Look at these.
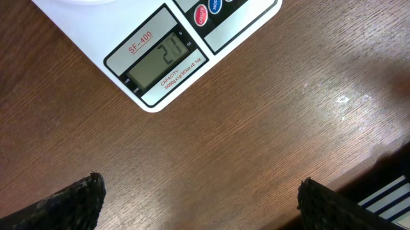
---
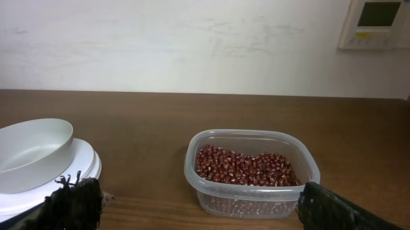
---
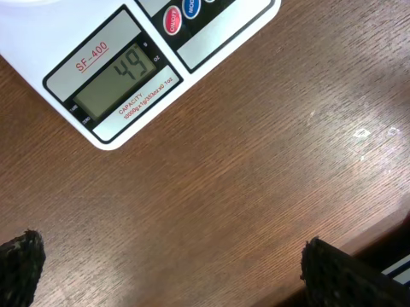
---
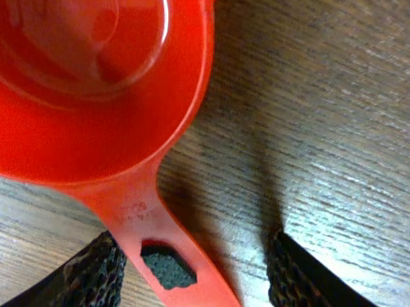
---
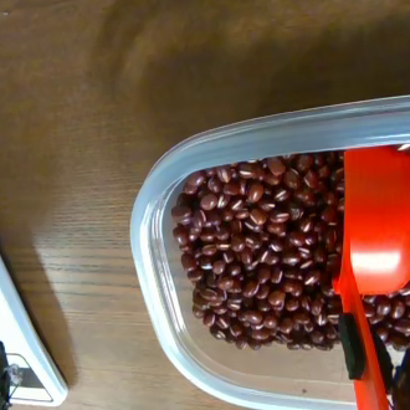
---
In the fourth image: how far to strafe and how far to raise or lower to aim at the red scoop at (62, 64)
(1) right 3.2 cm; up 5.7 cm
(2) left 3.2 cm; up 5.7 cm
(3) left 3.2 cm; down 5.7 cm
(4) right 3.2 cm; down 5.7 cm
2
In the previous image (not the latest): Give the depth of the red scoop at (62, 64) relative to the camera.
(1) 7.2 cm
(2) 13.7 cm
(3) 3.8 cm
1
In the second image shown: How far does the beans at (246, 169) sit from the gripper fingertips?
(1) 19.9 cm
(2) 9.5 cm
1
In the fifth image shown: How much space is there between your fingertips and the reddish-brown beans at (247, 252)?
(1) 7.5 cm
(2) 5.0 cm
1
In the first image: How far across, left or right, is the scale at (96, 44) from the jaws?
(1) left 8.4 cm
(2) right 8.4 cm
1
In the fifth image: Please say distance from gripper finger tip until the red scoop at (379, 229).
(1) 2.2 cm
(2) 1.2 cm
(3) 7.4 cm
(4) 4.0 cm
3
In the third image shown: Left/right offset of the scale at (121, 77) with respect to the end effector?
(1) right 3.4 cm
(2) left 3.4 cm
2
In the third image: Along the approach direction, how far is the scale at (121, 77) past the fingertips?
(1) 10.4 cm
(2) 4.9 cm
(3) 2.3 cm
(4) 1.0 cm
1
